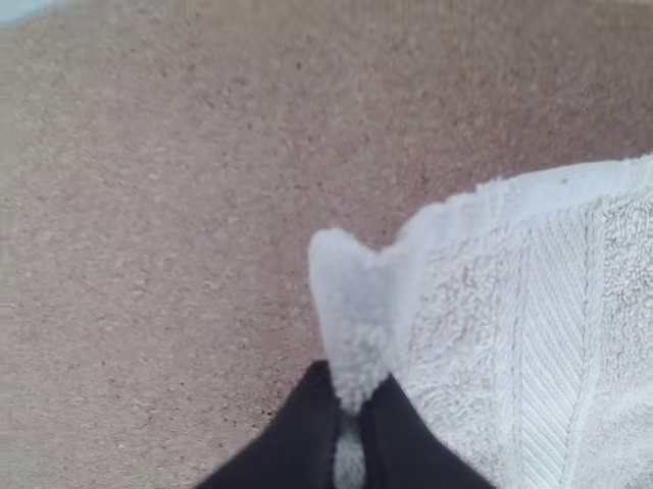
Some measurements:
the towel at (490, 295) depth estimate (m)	0.13
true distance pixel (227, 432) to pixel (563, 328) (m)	0.10
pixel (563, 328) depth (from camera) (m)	0.14
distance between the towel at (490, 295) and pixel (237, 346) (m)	0.07
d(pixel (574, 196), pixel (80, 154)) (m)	0.13
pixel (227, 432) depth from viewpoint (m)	0.15
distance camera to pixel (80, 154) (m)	0.13
